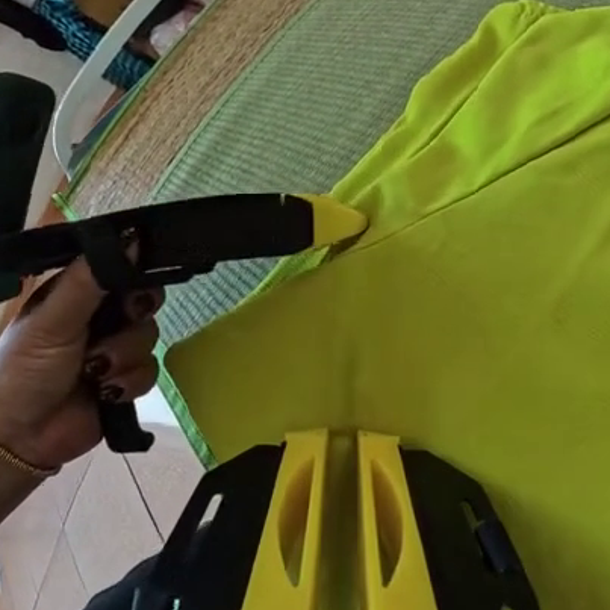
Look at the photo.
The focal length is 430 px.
depth check: pixel (398, 395) vs pixel (165, 192), which is farther
=> Pixel (165, 192).
Please tell me the depth of pixel (529, 463) as seen from the camera. A rough figure will do.
=> Approx. 141 millimetres.
What's the camera depth reading for pixel (457, 223)? A rough figure will do.
=> Approx. 198 millimetres.
Pixel (603, 339) and pixel (12, 544): which one is nearer to the camera?
=> Pixel (603, 339).
Report the depth value at pixel (575, 457). A rough figure will do.
=> Approx. 131 millimetres.
Pixel (398, 395) to pixel (529, 463), how far? A rough figure will do.
=> Approx. 66 millimetres.
